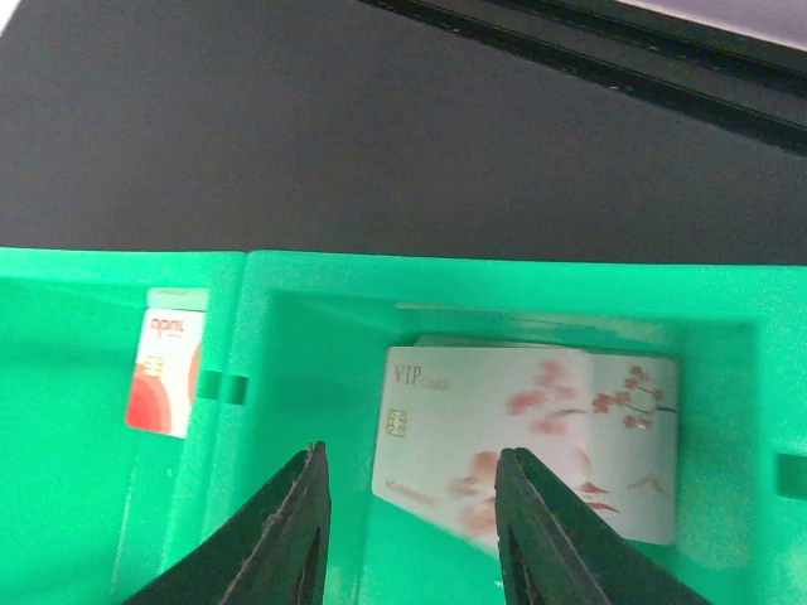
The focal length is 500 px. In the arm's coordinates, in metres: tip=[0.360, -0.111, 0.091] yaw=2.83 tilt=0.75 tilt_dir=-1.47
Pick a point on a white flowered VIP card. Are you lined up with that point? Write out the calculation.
White flowered VIP card: at (530, 430)
Spot straight below the gripper: (491, 449)
Gap right in the image ≈ 0.013 m
Gap up in the image ≈ 0.005 m
Image right, in the arm's axes = (cos(yaw), sin(yaw)) = (cos(2.83), sin(2.83)) = (-0.952, 0.307)
Image up, in the arm's axes = (-sin(yaw), cos(yaw)) = (-0.307, -0.952)
Move = gap right × image right + gap up × image up = 0.013 × (-0.952, 0.307) + 0.005 × (-0.307, -0.952) = (-0.014, -0.001) m
Target = tip + move = (0.360, -0.111) + (-0.014, -0.001) = (0.346, -0.112) m
Distance to move = √((-0.014)² + (-0.001)²) = 0.014 m
Lined up (within 0.02 m)? 0.014 < 0.02, so yes
